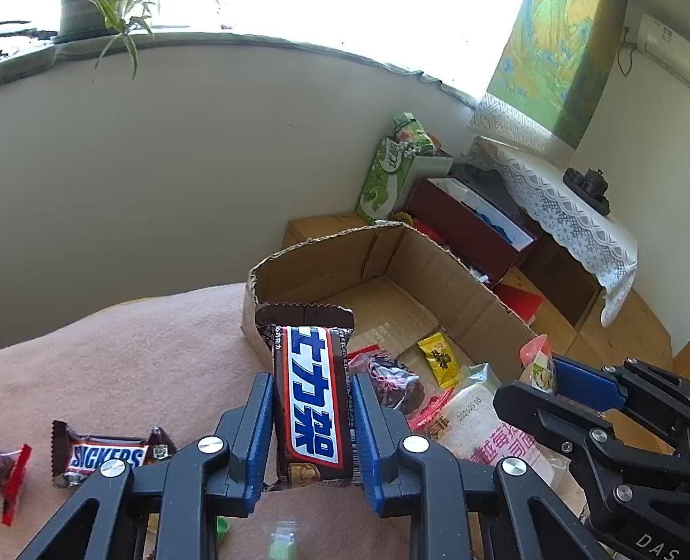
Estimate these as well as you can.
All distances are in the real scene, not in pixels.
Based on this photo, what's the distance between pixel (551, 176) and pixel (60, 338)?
roughly 133.8 cm
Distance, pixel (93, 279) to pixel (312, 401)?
roughly 66.5 cm
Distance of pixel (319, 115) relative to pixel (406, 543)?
roughly 70.9 cm
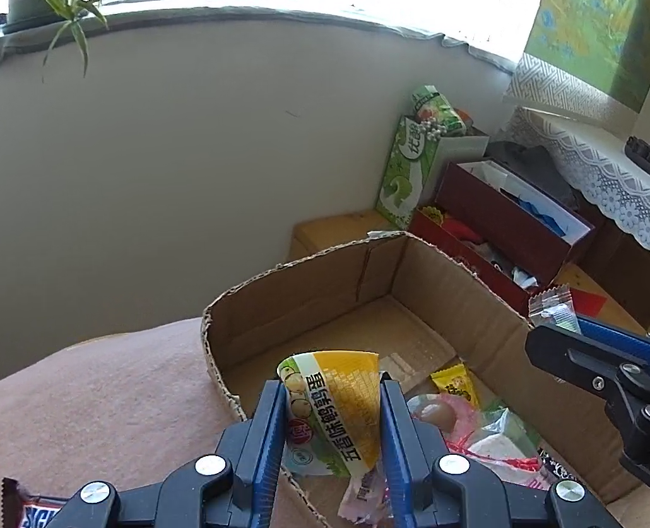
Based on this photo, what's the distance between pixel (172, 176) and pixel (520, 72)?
roughly 85.4 cm
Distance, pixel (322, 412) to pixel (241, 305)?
roughly 12.1 cm
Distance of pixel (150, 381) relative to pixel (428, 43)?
roughly 77.0 cm
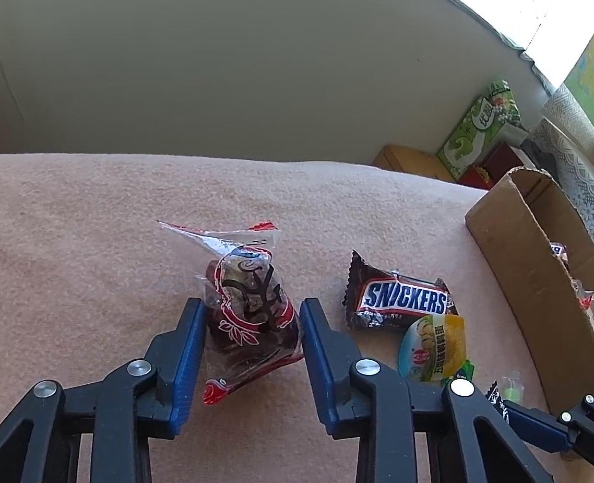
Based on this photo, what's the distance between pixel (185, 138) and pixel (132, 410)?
roughly 62.6 cm
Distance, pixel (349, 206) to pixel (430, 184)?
roughly 10.6 cm
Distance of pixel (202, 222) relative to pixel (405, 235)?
roughly 13.3 cm
